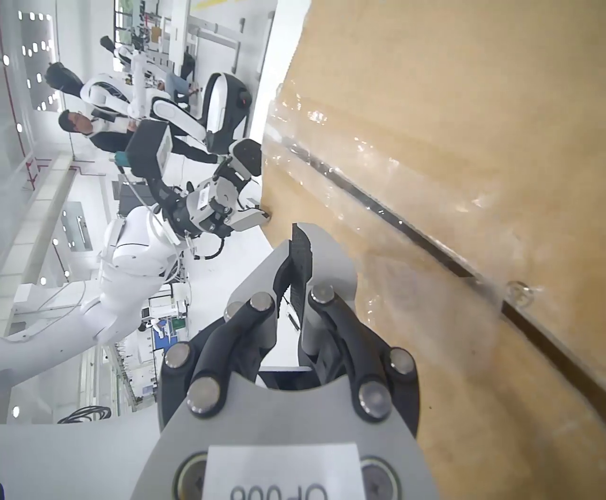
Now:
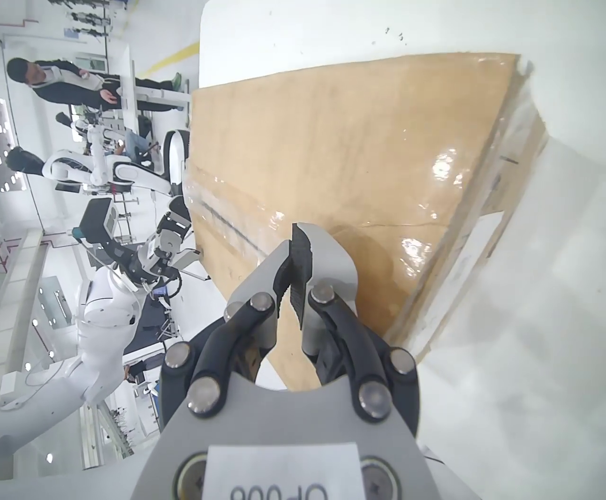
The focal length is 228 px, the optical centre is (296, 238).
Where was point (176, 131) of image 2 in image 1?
[221, 74]
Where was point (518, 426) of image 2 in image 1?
out of view
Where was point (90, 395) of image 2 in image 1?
[103, 337]
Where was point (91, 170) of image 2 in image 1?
[129, 101]
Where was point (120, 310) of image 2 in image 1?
[154, 260]
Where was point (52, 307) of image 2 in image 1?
[73, 230]
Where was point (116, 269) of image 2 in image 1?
[158, 213]
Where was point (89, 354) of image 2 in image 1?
[109, 297]
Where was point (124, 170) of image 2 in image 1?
[162, 107]
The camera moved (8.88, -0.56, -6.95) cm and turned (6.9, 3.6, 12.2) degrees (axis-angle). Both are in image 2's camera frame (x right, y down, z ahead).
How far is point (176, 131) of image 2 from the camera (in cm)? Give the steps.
Match in image 1: (221, 74)
Lens distortion: small
With the camera's turn undone = (221, 74) rotated by (-6.9, -3.6, -12.2) degrees = (182, 128)
Shift in x = 182 - 176 = 6 px, too small to triangulate
Estimated depth ≈ 187.3 cm
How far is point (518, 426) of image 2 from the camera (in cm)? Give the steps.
Match in image 1: out of view, so can't triangulate
Estimated depth ≈ 18.7 cm
